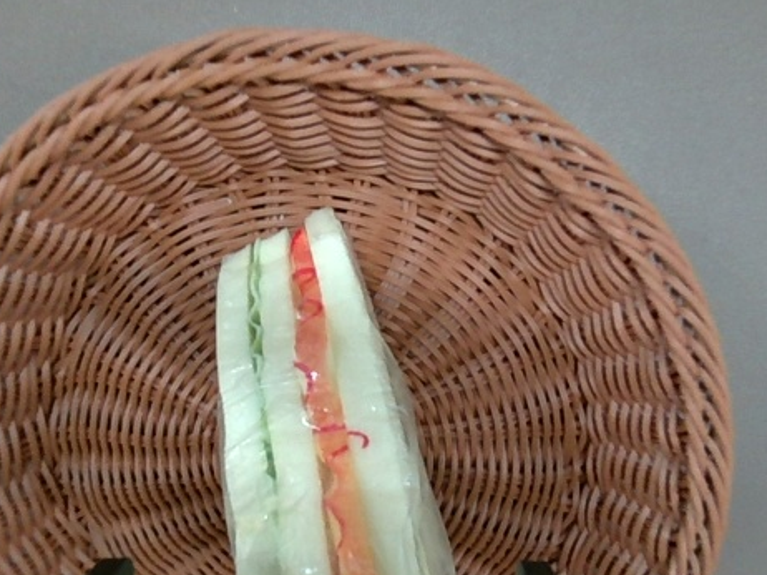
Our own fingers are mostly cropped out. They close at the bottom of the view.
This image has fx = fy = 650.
<question>sideways + vertical offset from gripper axis to the sandwich @ (x=326, y=487)
Round it.</question>
<answer>0 cm to the left and 2 cm up</answer>
